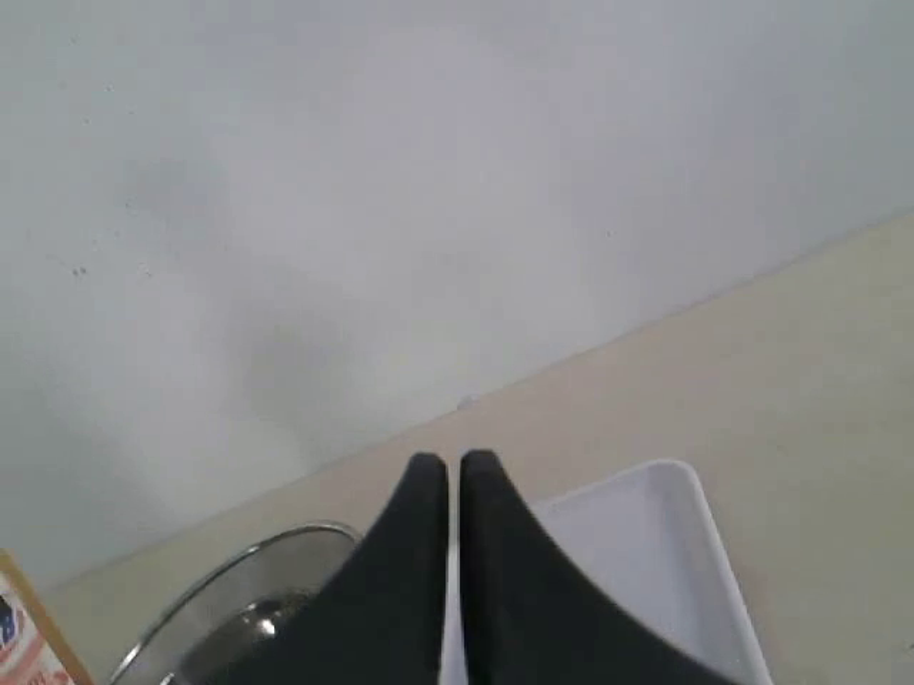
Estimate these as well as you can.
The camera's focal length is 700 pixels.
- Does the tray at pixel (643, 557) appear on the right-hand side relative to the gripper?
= Yes
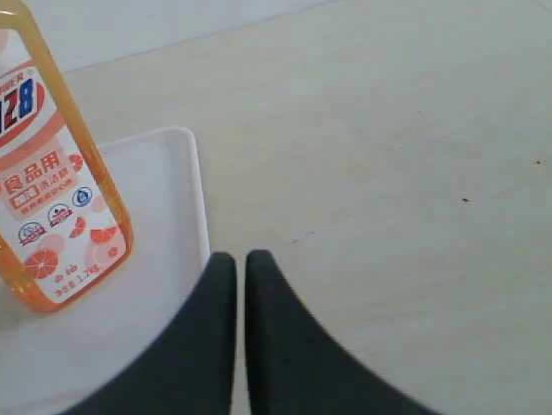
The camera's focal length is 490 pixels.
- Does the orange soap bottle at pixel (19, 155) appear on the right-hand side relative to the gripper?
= No
